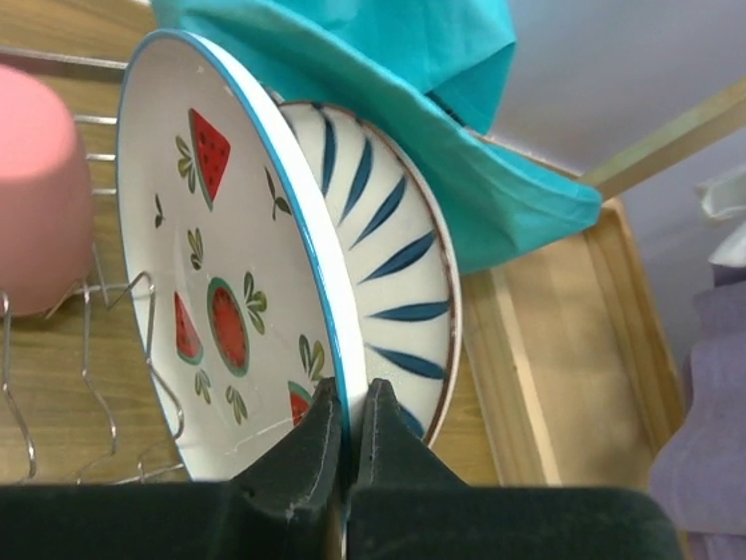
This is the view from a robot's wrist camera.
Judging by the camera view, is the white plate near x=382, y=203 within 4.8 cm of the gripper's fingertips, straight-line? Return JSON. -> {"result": false}
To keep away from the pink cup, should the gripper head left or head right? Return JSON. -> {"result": "right"}
